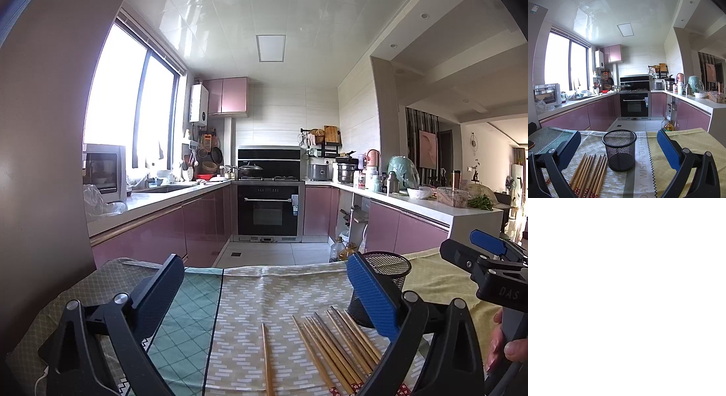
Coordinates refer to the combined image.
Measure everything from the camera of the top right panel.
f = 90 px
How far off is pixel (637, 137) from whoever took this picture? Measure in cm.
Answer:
Roughly 36.6 centimeters
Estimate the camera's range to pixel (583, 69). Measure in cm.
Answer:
Roughly 216.6 centimeters
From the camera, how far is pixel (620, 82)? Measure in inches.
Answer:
Roughly 113.1 inches
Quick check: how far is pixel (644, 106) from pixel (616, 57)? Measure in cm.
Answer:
Roughly 166.6 centimeters
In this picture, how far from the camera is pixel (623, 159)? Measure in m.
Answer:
Roughly 0.196 meters
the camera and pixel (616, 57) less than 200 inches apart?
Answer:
Yep
